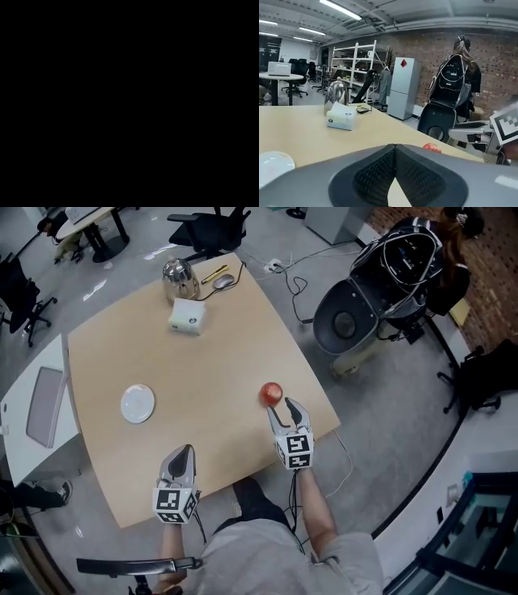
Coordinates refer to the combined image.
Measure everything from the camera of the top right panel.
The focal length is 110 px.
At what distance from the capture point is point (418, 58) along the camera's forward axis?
2913 millimetres

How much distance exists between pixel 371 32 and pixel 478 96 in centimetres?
402.1

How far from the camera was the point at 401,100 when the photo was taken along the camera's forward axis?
2.721 metres

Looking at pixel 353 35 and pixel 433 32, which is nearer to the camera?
pixel 433 32

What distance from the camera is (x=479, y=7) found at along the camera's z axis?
1.507 metres

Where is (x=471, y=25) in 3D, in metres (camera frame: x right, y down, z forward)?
(1.860, -1.686, 1.828)

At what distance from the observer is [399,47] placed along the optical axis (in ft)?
10.610

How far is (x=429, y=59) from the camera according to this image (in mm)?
2720

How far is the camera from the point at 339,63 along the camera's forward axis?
15.088 ft

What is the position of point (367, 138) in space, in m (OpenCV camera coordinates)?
(-0.097, 0.163, 0.517)

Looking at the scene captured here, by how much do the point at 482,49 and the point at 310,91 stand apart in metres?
5.435

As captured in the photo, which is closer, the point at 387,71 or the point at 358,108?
the point at 358,108

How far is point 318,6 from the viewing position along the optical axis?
2432mm

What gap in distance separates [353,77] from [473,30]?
13.164 feet

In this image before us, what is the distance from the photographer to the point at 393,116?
2.923 metres

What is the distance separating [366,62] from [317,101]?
205.8 centimetres

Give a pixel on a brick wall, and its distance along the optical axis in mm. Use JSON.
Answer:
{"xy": [496, 63], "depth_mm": 1750}

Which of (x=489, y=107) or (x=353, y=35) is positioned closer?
(x=489, y=107)
